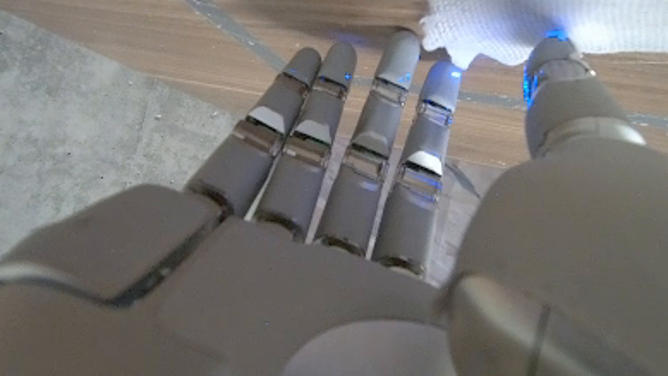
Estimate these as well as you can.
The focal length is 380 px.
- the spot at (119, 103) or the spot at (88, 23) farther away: The spot at (119, 103)
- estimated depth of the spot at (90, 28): 28.0cm
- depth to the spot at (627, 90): 15.0cm
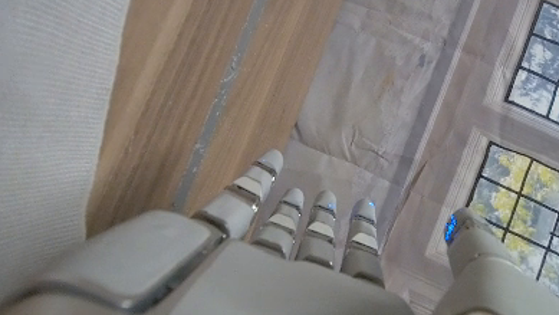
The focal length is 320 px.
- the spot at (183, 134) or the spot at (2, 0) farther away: The spot at (183, 134)
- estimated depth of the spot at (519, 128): 43.8cm
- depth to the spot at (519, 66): 45.4cm
